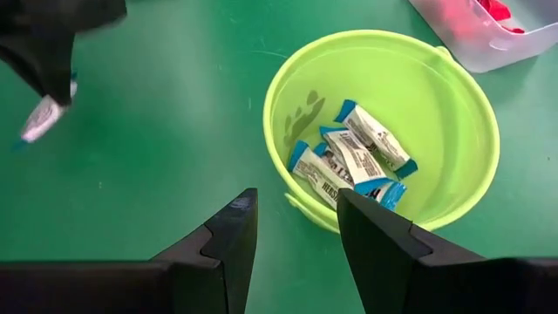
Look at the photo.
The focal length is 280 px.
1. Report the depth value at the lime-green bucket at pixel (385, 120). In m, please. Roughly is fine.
0.27 m
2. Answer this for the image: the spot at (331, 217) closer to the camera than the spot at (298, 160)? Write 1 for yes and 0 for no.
1
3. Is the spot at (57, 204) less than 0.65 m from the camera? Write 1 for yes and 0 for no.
1
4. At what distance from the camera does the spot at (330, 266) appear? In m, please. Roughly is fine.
0.25 m
